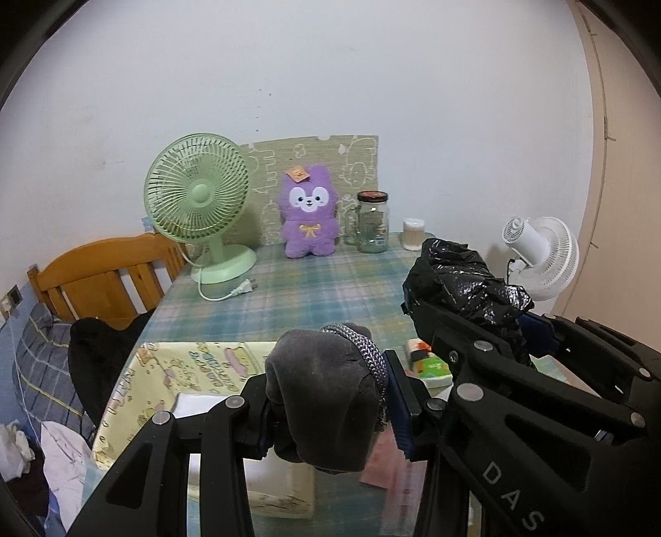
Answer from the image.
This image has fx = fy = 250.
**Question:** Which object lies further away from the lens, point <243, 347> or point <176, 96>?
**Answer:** Point <176, 96>.

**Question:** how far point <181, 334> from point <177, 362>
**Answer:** 17.3 centimetres.

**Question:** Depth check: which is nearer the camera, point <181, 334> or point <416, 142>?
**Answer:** Point <181, 334>.

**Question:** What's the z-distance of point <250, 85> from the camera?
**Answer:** 44.1 centimetres.

